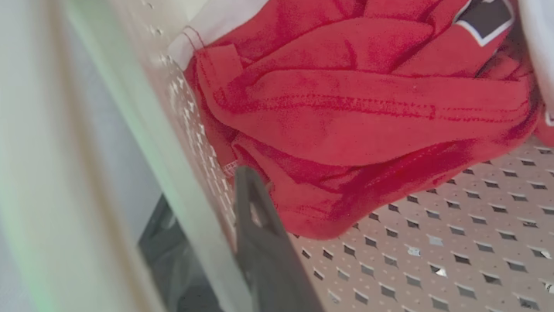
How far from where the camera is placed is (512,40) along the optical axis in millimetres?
182

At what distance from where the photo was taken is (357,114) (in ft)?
0.564

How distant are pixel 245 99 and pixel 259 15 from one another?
2.02 inches

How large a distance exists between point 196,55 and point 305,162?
7.9 centimetres

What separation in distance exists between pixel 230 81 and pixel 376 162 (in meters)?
0.079

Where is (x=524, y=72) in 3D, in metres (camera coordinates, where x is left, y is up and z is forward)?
(-0.109, 0.037, 0.180)

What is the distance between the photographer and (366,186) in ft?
0.624

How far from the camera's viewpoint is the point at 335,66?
182 mm

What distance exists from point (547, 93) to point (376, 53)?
75mm

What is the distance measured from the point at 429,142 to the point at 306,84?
0.195 ft

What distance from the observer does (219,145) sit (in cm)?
19.2

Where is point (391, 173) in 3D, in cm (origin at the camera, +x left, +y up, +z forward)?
(-5.4, -0.8, 18.9)

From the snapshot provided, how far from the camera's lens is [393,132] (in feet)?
0.571

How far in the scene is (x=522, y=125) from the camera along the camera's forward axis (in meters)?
0.189

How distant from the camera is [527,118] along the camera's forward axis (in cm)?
18.7

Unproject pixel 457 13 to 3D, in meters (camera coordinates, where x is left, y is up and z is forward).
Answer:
(-0.080, 0.064, 0.179)

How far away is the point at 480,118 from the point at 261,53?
105 millimetres

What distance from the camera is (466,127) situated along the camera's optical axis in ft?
0.578
